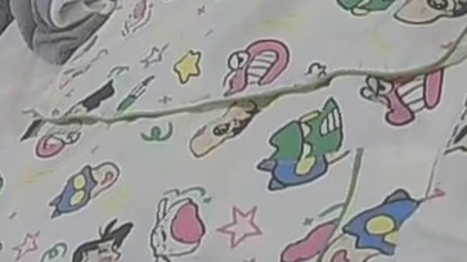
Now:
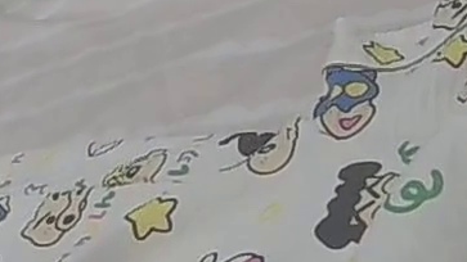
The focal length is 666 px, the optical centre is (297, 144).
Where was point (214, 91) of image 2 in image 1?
out of view
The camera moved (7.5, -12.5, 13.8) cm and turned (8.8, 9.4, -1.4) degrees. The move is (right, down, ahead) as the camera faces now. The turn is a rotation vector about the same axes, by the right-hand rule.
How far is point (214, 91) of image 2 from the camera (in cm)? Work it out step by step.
Match in image 1: out of view, so can't triangulate
Depth by eye ≈ 41.4 cm
